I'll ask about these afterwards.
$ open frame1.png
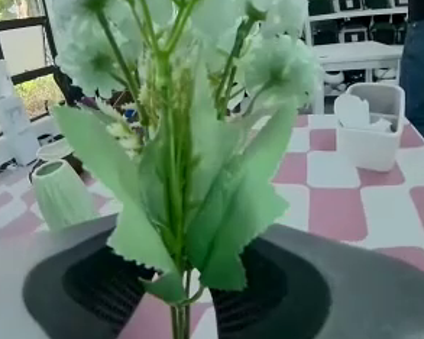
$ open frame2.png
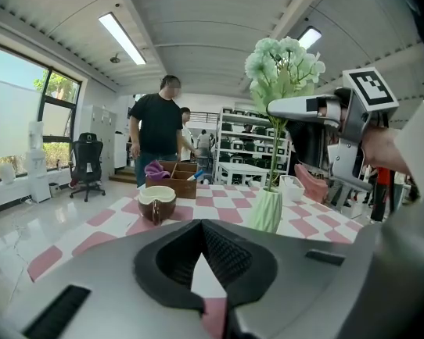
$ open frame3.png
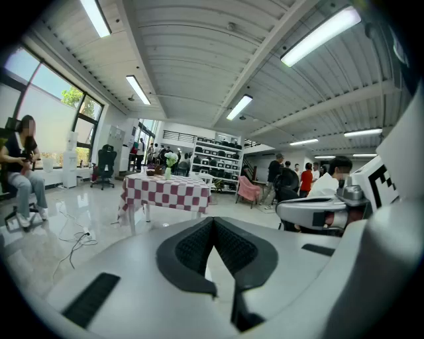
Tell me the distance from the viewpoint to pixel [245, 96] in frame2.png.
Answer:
About 3.01 m from the camera.
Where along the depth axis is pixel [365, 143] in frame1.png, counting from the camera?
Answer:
Depth: 0.27 m.
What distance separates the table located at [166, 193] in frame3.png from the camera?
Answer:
I'd say 0.83 m.
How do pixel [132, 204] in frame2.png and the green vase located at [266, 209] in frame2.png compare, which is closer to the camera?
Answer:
The nearer one is the green vase located at [266, 209] in frame2.png.
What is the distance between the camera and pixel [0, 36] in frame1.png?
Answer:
About 1.76 m from the camera.
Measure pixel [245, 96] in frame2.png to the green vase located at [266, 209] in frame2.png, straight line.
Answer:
About 3.67 m apart.
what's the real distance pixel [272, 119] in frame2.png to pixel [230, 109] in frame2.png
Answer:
Looks like 2.93 m.
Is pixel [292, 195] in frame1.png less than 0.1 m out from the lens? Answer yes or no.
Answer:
no
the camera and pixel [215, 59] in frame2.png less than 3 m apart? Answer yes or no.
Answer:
yes
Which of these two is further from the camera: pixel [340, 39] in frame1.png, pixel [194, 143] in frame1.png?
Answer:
Probably pixel [340, 39] in frame1.png.
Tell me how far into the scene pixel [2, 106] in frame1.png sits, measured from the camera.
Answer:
Estimated at 1.73 m.
